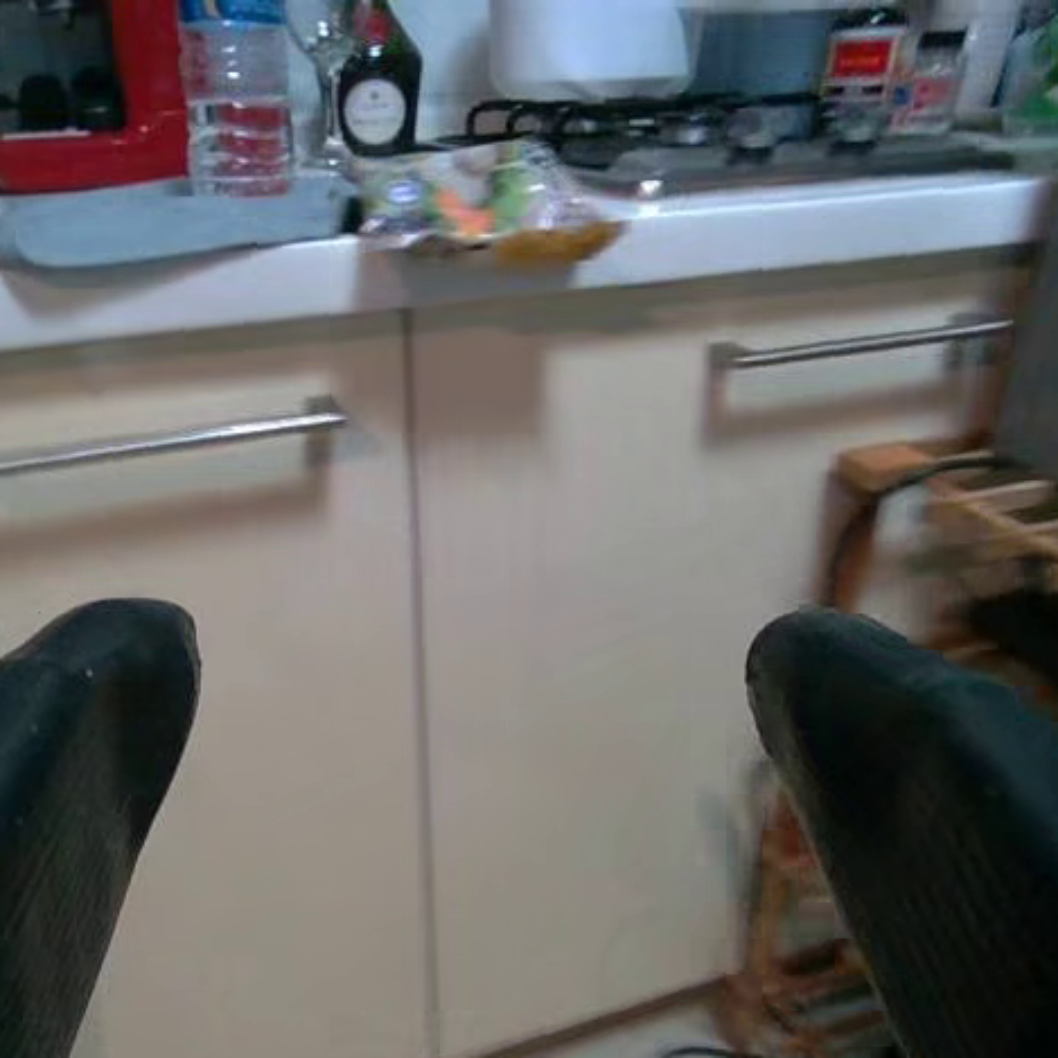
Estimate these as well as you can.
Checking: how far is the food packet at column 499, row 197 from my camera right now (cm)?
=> Approx. 42.1 cm.
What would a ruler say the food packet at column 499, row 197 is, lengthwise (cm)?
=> Approx. 10.5 cm.
